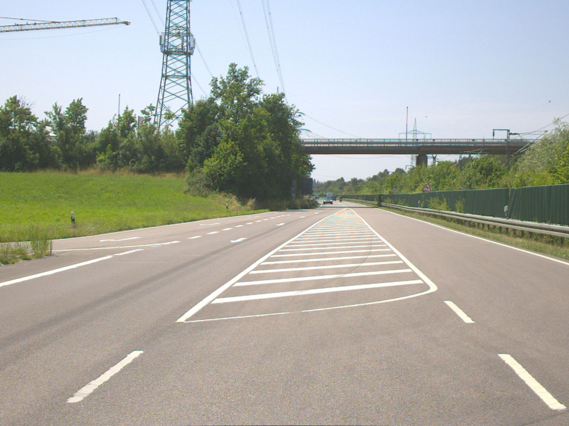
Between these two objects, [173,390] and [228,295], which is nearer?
[173,390]

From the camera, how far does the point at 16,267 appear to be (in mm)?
25051

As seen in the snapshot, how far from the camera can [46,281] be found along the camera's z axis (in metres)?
21.7

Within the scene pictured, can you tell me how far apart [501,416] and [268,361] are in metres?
3.26

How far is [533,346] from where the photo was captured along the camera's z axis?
1260 centimetres

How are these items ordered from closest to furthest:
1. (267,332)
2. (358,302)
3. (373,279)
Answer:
(267,332), (358,302), (373,279)

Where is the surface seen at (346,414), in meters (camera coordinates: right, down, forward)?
(0.44, 1.41, 8.55)

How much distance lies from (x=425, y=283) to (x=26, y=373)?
38.4 ft

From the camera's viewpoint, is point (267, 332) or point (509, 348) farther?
point (267, 332)

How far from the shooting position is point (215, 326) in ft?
46.7

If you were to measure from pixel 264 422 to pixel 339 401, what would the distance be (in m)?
1.08

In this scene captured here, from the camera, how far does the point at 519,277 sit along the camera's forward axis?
23.0 meters

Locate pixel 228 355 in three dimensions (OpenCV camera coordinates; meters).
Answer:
(-0.54, 1.36, 11.71)

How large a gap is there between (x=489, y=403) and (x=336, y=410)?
1.25m

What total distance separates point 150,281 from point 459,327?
8.65 meters

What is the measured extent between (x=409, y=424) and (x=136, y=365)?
141 inches

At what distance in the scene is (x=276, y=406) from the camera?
29.3 ft

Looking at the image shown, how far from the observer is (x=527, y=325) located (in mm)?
14537

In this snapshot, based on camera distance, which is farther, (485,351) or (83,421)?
(485,351)

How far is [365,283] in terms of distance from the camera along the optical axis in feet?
70.1

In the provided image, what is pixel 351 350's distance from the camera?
1211 centimetres

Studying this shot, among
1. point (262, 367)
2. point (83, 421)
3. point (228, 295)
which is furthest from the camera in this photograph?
point (228, 295)

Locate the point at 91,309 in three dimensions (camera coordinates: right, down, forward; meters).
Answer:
(-2.58, 1.28, 16.34)
